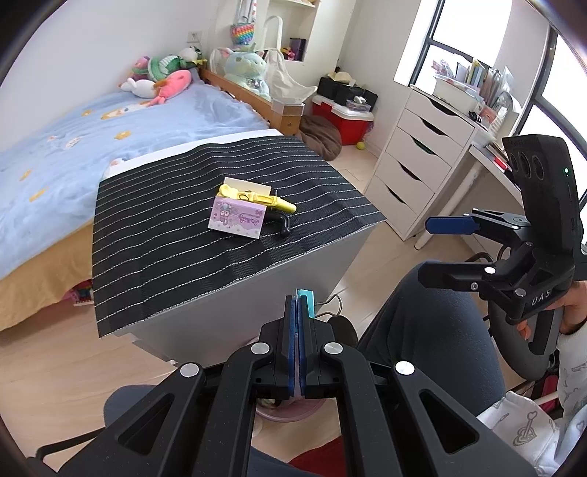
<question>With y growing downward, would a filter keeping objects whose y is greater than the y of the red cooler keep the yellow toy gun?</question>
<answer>Yes.</answer>
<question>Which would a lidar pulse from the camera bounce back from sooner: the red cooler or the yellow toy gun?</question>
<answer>The yellow toy gun.</answer>
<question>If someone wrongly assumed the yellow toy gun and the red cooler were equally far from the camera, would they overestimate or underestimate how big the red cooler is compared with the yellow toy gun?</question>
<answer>Underestimate.</answer>
